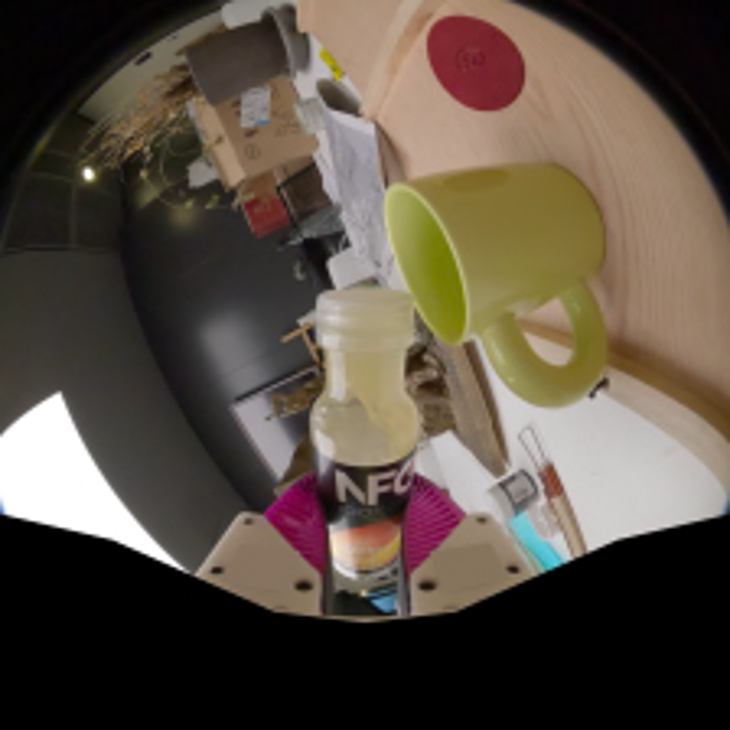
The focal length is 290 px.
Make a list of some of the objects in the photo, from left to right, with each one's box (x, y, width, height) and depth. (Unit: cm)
1. red box: [241, 196, 49, 42]; 170.1 cm
2. yellow-green mug: [385, 163, 221, 244]; 8.1 cm

